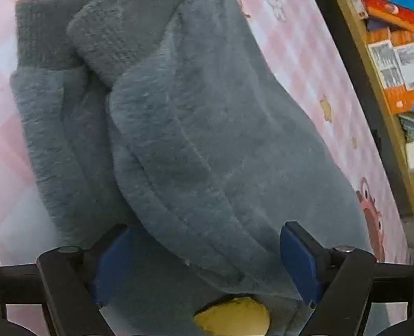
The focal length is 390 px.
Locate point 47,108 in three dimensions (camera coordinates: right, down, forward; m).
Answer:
(-0.061, -0.022, 0.139)

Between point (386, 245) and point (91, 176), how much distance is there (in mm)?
609

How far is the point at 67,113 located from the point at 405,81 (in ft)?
1.939

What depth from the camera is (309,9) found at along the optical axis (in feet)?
1.552

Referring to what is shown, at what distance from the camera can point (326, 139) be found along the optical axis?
43.1 cm

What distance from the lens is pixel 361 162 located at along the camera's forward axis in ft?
1.806

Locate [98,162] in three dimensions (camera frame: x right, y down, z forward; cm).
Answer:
(-4.4, -0.2, 15.3)

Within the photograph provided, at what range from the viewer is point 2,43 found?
0.142 metres

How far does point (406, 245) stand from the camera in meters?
0.786

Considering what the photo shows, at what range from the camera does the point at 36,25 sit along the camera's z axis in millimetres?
126

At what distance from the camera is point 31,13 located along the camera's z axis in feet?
0.409

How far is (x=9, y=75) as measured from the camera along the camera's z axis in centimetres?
14.5

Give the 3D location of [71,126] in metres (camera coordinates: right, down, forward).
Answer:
(-0.054, -0.016, 0.147)

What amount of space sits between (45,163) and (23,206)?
0.067 feet

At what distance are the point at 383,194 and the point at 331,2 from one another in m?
0.349

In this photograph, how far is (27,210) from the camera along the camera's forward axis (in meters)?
0.145

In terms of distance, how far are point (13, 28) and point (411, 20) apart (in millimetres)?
614

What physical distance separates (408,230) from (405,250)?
0.049 m
